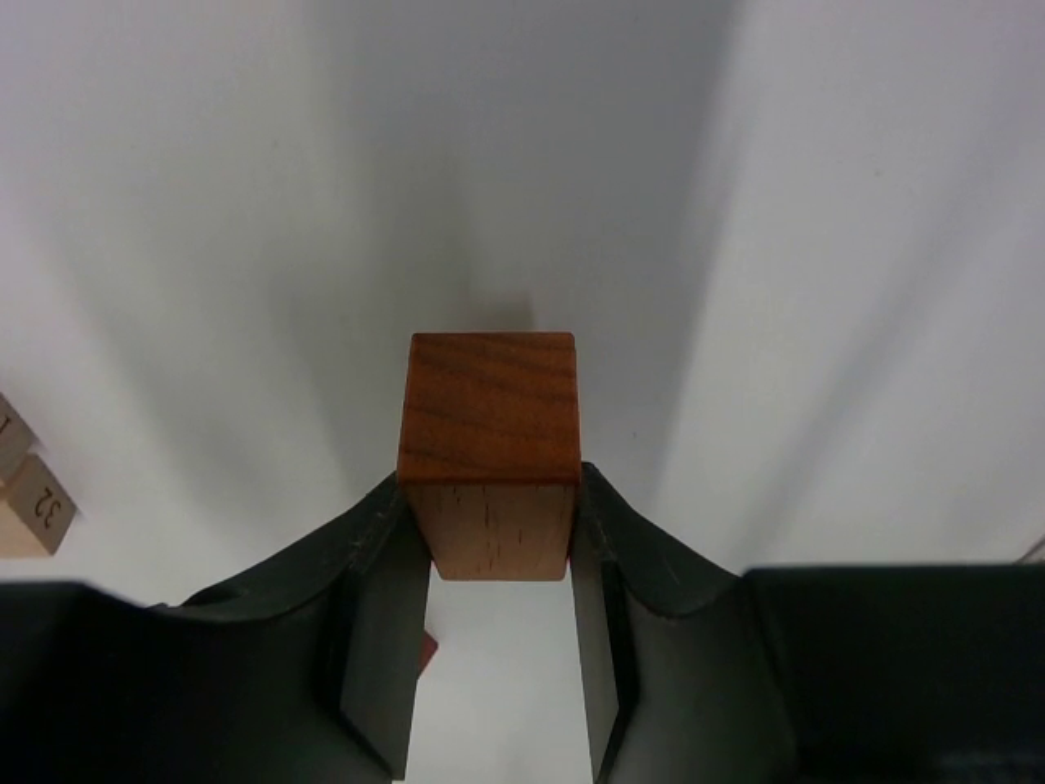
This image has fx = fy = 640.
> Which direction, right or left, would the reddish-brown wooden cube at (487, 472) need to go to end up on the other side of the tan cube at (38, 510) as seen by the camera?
Left.
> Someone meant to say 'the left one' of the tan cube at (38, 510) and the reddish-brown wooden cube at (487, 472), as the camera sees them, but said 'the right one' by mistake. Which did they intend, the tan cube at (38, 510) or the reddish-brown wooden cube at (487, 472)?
The tan cube.
